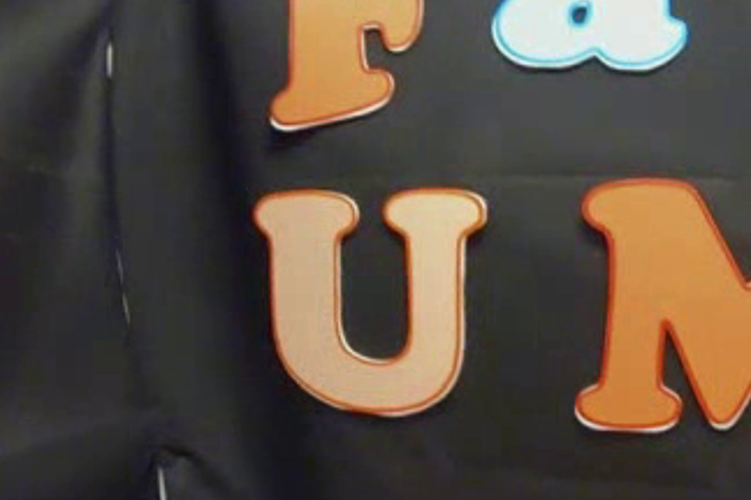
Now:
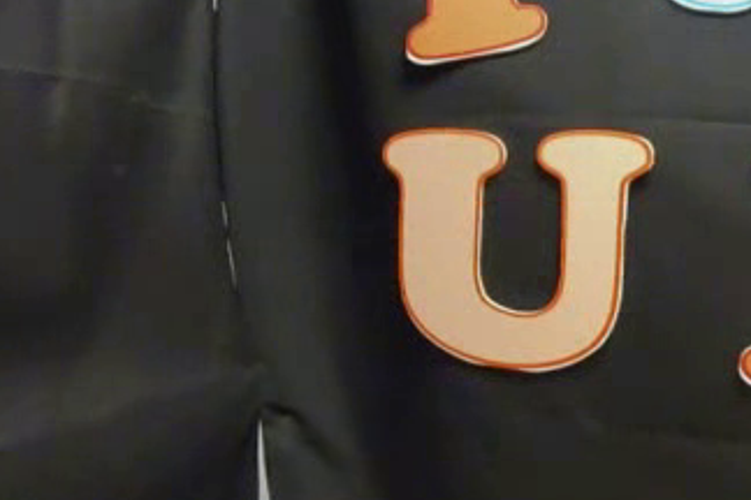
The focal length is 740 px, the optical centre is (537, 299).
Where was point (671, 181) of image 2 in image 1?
[508, 234]
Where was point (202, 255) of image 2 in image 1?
[101, 309]
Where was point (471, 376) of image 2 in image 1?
[341, 419]
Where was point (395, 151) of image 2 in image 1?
[263, 212]
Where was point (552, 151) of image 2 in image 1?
[397, 210]
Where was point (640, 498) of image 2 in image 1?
out of view
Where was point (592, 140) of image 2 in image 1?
[431, 198]
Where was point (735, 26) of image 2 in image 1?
[568, 80]
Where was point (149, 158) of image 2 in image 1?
[48, 222]
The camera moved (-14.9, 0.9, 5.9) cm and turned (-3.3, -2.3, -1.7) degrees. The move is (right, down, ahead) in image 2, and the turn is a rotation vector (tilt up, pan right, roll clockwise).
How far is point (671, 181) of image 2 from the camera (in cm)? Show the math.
Match in image 1: (508, 234)
Lens distortion: too large to triangulate
Depth by eye ≈ 80.8 cm
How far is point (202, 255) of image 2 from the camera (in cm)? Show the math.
Match in image 1: (101, 309)
Lens distortion: too large to triangulate
Depth by eye ≈ 89.8 cm
